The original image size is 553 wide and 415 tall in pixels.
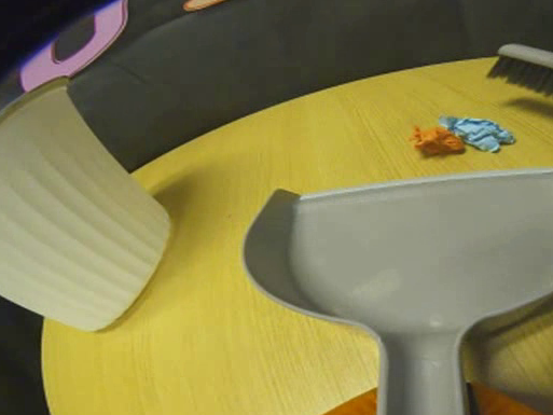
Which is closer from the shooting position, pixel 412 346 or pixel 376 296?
pixel 412 346

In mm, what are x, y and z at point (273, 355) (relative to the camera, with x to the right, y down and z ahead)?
(-8, 95, 185)

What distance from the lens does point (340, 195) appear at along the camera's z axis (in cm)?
25.1

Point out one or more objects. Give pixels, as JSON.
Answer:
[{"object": "dustpan", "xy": [439, 250]}, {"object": "orange scrap", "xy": [436, 139]}, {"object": "white ribbed bin", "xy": [44, 222]}]

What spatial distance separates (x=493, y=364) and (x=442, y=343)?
0.038m

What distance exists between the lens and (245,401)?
0.170 metres

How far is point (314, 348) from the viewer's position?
0.575 feet

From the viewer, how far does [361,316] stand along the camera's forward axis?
0.556 ft

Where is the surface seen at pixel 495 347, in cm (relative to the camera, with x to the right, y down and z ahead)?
(9.9, 7.5, 12.2)

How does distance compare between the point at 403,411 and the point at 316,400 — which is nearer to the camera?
the point at 403,411

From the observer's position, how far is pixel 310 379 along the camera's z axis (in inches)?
6.33

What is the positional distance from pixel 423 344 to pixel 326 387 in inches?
2.64

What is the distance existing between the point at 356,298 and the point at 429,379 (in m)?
0.082

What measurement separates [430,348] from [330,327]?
0.249 feet

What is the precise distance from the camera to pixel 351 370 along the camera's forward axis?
15.4 cm

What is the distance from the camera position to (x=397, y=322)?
6.14 inches

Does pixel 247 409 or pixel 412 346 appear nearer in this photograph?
pixel 412 346

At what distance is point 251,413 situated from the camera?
16.2 centimetres
